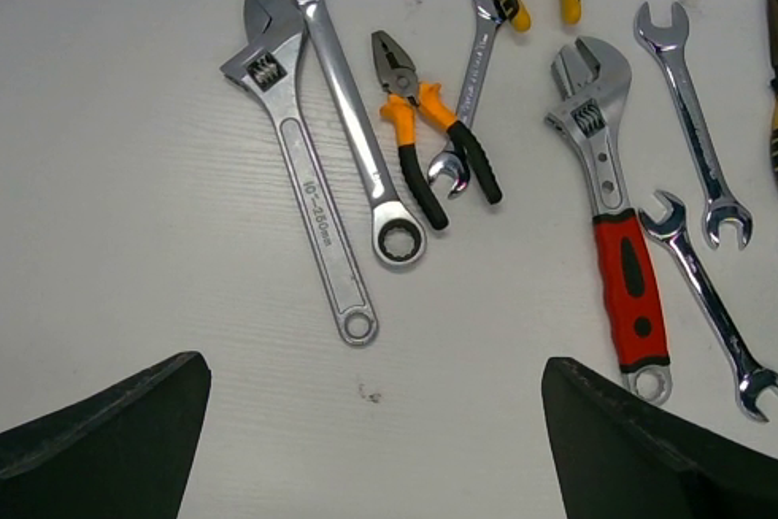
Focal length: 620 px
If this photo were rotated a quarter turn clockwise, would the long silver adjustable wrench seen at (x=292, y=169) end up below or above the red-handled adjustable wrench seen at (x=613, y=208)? above
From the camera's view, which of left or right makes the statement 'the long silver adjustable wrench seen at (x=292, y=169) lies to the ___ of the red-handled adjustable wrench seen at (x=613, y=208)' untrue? right
